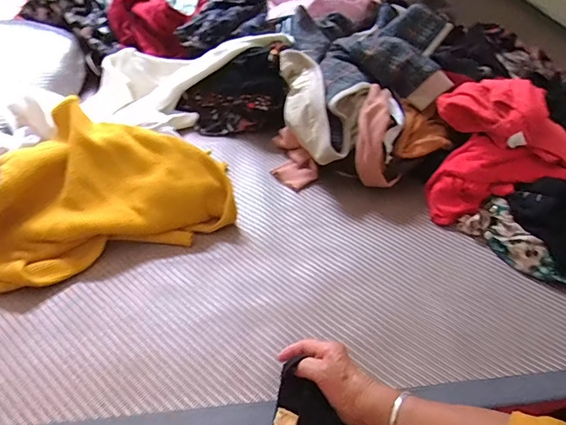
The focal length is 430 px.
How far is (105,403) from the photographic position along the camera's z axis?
53.4 cm

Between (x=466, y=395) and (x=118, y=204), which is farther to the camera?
(x=118, y=204)

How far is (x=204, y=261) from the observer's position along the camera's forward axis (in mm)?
707

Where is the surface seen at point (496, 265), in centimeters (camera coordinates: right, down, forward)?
(35.9, 8.9, 70.2)

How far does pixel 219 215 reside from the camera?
0.75 meters

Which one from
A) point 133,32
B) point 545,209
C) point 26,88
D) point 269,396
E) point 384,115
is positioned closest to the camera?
point 269,396

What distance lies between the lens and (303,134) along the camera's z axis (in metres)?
0.83

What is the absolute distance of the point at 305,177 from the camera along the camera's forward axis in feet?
2.75

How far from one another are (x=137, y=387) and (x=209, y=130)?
58.2 centimetres

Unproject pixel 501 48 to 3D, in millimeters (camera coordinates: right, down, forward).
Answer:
(548, -412, 1046)

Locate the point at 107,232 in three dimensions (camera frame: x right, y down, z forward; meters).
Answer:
(-0.276, 0.031, 0.691)

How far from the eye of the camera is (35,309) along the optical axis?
2.048 feet

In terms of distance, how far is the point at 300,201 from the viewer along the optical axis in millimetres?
812

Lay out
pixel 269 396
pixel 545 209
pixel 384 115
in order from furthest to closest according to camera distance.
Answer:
pixel 384 115
pixel 545 209
pixel 269 396

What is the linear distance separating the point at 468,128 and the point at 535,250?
251 mm

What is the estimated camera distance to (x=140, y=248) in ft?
2.34

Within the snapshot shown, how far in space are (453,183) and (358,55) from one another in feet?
1.04

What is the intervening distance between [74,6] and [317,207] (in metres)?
0.80

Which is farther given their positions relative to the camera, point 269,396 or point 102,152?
point 102,152

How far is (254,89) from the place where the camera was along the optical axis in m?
0.93

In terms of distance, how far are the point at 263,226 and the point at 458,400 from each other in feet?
1.35

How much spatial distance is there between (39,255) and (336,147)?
529 millimetres

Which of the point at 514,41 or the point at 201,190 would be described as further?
the point at 514,41
